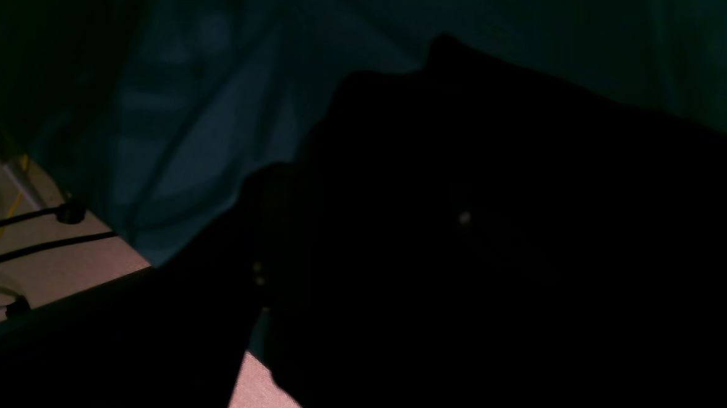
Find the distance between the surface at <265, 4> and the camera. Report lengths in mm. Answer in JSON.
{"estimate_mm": 154}
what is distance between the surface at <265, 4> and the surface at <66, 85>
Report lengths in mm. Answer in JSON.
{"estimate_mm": 115}
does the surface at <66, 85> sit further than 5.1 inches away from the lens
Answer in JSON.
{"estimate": true}
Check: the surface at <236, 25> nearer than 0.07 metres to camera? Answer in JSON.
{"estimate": false}
